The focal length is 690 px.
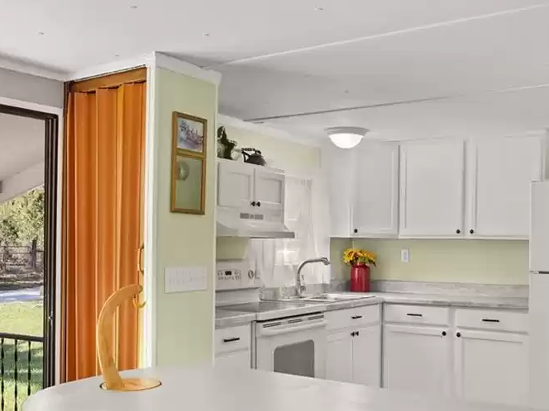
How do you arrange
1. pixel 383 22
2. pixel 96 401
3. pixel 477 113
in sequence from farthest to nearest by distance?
pixel 477 113 → pixel 383 22 → pixel 96 401

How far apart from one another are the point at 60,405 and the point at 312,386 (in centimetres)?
59

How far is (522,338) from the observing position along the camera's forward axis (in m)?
4.88

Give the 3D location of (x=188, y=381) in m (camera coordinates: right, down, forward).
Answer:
(-0.22, 0.46, 1.76)

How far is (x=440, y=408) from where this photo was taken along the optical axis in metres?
1.43

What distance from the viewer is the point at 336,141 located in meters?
4.99

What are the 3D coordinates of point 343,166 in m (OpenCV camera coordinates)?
(0.61, -0.33, 6.00)

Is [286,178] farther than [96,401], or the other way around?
[286,178]

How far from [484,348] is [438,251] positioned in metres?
1.15

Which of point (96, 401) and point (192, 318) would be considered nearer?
point (96, 401)

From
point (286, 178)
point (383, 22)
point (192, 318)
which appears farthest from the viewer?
point (286, 178)

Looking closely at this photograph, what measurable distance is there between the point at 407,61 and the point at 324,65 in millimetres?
398

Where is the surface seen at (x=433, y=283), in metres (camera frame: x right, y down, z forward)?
(1.41, 0.70, 5.94)

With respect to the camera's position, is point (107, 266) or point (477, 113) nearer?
point (107, 266)

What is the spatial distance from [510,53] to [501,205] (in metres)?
2.30

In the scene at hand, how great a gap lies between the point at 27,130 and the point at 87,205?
0.56m

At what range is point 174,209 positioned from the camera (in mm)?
3347

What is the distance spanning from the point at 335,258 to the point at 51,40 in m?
3.60

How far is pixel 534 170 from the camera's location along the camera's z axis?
5.10m

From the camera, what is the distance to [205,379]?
1790 millimetres

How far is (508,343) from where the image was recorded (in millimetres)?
4938

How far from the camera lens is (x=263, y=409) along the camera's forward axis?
143 cm

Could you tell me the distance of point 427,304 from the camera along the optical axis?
5348mm
